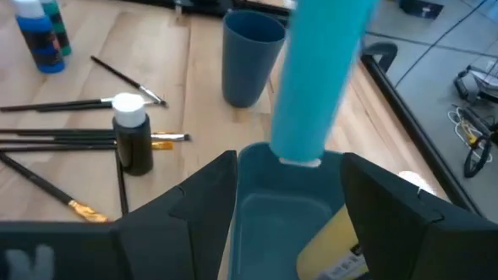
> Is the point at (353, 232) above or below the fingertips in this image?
Below
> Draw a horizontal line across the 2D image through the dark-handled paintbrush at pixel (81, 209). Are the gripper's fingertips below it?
No
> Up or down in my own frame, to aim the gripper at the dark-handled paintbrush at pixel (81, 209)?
Down
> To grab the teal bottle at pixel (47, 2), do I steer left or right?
Left
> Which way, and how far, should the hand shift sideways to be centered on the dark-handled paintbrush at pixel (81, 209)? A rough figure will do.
8 in to the left
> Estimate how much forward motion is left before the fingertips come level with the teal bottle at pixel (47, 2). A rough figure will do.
12 in
